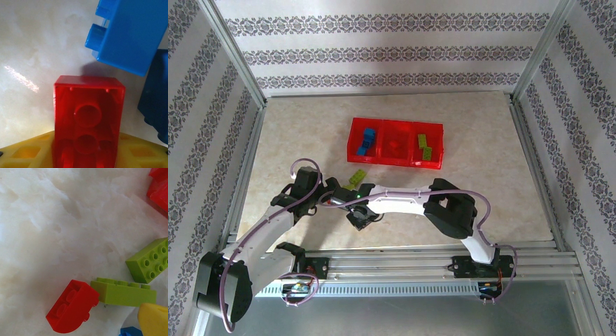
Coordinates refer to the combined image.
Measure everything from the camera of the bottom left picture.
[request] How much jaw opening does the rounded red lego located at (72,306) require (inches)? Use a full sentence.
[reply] The real width of the rounded red lego located at (72,306) is roughly 1.9 in.
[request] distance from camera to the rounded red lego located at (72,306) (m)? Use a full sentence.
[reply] The range from the camera to the rounded red lego located at (72,306) is 0.125 m.
